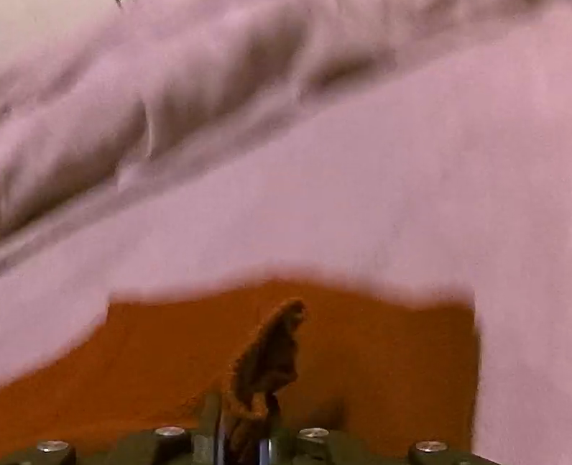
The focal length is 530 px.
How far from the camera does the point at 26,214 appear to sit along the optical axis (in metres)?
0.51

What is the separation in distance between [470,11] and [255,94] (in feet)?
0.74

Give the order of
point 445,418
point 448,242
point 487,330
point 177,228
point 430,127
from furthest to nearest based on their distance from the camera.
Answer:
point 177,228
point 430,127
point 448,242
point 487,330
point 445,418

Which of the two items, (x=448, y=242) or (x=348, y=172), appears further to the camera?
(x=348, y=172)

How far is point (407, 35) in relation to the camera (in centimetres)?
46.9

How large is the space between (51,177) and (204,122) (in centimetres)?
16.4

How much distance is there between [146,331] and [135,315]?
0.02 m

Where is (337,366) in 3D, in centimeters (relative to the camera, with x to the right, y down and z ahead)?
(1.8, 4.6, 18.1)

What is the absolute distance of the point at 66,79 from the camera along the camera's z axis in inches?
29.99

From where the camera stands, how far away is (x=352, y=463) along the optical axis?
0.275ft

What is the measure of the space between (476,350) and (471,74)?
26.1cm

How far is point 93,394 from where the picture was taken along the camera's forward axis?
0.828ft

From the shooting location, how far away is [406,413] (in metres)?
0.16

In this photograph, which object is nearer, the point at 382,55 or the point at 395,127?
the point at 395,127

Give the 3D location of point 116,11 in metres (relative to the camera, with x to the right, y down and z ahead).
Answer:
(-0.285, -0.390, 0.842)

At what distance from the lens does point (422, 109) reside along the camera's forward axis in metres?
0.37

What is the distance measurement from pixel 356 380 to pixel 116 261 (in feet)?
0.87

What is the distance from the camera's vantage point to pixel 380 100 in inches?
16.25

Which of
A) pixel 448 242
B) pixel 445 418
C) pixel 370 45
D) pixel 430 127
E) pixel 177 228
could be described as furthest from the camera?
pixel 370 45

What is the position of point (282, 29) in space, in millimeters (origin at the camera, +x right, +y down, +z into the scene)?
(-1, -189, 474)

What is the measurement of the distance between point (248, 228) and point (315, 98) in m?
0.19

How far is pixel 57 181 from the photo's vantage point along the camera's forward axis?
1.635 ft

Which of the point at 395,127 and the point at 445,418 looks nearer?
the point at 445,418
